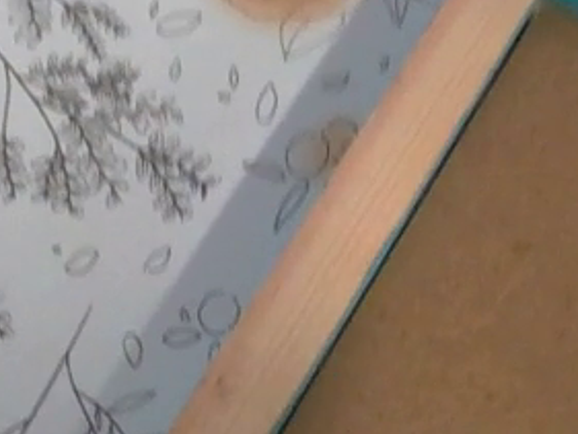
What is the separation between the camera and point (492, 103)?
0.17 meters

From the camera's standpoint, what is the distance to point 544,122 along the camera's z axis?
0.17m

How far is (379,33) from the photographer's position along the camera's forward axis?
0.622 ft

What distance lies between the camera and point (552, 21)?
0.587 ft

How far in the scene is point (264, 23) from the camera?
192mm

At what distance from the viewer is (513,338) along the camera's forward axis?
0.16 meters

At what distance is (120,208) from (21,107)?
33mm

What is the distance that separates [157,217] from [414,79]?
57mm

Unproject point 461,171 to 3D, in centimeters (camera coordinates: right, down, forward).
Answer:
(3.2, -0.8, 16.8)

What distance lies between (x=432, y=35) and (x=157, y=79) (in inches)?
2.31

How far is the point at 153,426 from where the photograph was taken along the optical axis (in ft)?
0.53

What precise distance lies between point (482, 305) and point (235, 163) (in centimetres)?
5.6

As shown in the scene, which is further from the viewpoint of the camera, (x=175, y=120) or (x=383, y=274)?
(x=175, y=120)

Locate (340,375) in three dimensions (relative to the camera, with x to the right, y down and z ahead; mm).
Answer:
(9, 27, 156)

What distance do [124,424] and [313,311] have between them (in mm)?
43

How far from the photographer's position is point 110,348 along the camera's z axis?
16.8 cm

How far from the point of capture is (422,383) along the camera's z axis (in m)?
0.15

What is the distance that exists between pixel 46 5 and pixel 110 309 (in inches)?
2.86

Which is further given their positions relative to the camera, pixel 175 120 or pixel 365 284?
pixel 175 120

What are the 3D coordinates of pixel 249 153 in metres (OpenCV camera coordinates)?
(-0.008, -0.013, 0.181)
